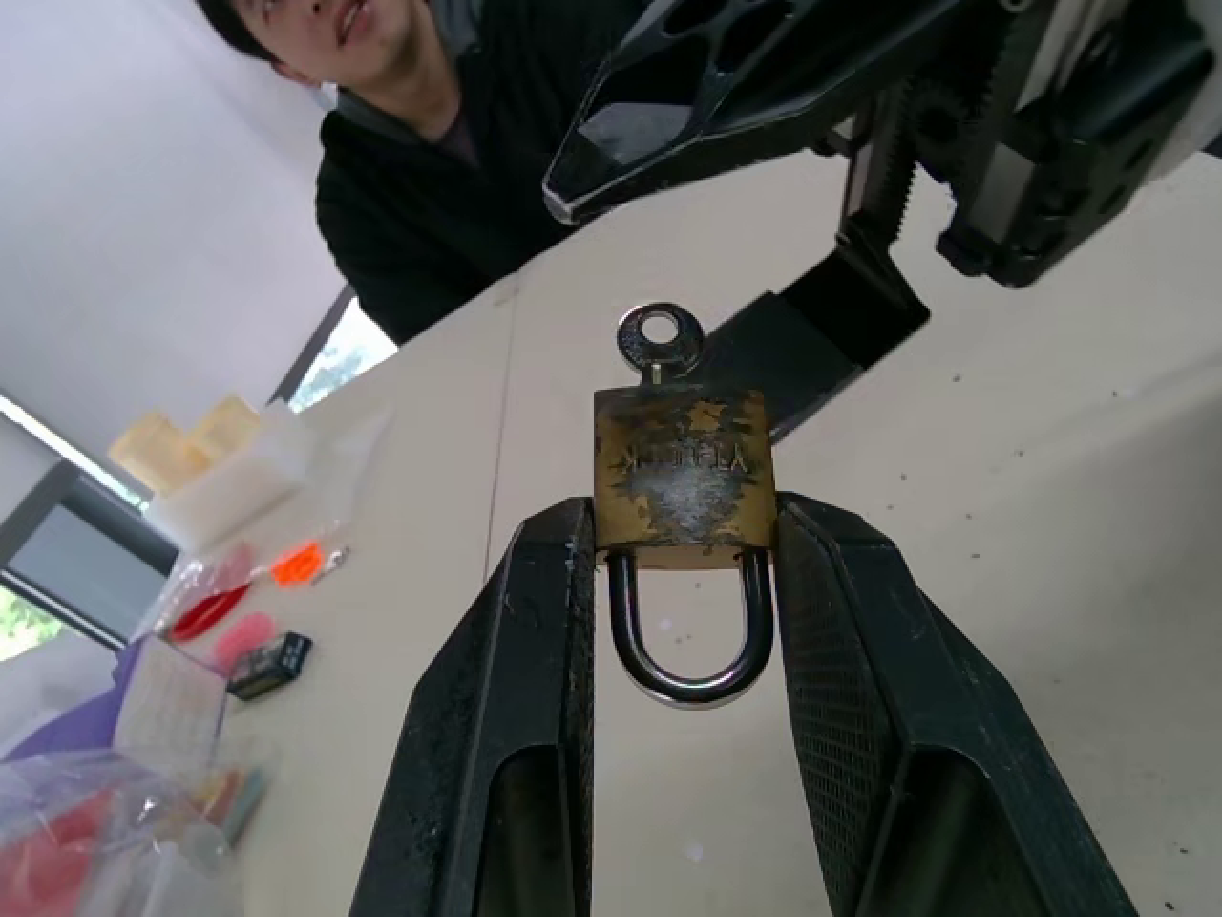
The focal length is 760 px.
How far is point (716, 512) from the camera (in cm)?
9.7
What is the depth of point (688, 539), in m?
0.095
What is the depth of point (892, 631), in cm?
6.7
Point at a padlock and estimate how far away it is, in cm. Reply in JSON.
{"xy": [684, 491], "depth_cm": 9.8}
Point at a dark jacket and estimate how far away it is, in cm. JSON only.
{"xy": [422, 228], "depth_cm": 84.5}
